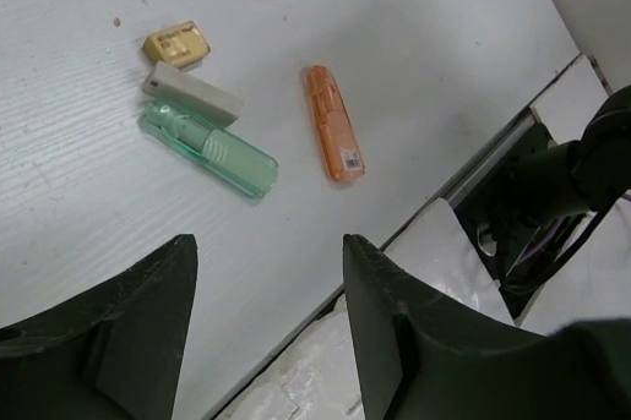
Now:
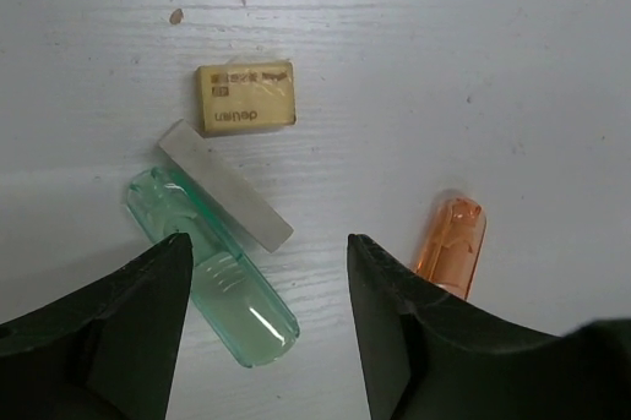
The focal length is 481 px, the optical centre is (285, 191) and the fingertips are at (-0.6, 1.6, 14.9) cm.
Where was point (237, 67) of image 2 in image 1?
[167, 30]
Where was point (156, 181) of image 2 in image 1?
[156, 107]
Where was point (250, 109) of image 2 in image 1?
[185, 49]
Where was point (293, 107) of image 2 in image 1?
[205, 41]
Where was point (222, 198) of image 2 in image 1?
[199, 94]
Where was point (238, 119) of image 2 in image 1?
[181, 56]
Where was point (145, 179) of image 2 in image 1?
[150, 108]
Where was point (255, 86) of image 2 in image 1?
[181, 36]
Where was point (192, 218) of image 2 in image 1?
[188, 117]
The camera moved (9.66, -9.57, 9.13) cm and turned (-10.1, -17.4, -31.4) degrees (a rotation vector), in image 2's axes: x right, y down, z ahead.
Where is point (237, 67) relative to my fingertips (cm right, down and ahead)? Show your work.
Same point in image 1: (167, 30)
Lens distortion: small
Without the rotation = (167, 30) rotated by (10.1, 17.4, 31.4) degrees = (439, -70)
Shift in x = 439 - 237 = 202 px
Pixels from centre = 439 - 285 = 154 px
Depth = (focal length * move right - pixels from centre * move ahead) / shift = (481 * 9.66 - 154 * 9.13) / 202 = (4646.46 - 1406.02) / 202 = 3240.44 / 202 = 16.0 cm
Right of the camera = (x - centre x) * depth / focal length = (237 - 285) * 16.0 / 481 = -1.6 cm
Down from the camera = (y - centre y) * depth / focal length = (67 - 191) * 16.0 / 481 = -4.1 cm
Offset = (right, down, depth) - fingertips = (-1.6, -4.1, 16.0) - (-0.6, 1.6, 14.9) = (-1.0, -5.7, 1.1) cm
Is that point where the fingertips would close? no
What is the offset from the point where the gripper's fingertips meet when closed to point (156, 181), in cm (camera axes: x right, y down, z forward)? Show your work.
Same point in image 1: (156, 107)
Lens distortion: small
Without the rotation = (156, 107) rotated by (10.1, 17.4, 31.4) degrees = (383, 4)
Shift in x = 383 - 156 = 227 px
Pixels from centre = 383 - 285 = 98 px
Depth = (focal length * move right - pixels from centre * move ahead) / shift = (481 * 9.66 - 98 * 9.13) / 227 = (4646.46 - 894.74) / 227 = 3751.72 / 227 = 16.5 cm
Right of the camera = (x - centre x) * depth / focal length = (156 - 285) * 16.5 / 481 = -4.4 cm
Down from the camera = (y - centre y) * depth / focal length = (181 - 191) * 16.5 / 481 = -0.3 cm
Offset = (right, down, depth) - fingertips = (-4.4, -0.3, 16.5) - (-0.6, 1.6, 14.9) = (-3.8, -1.9, 1.6) cm
Is that point where the fingertips would close? no
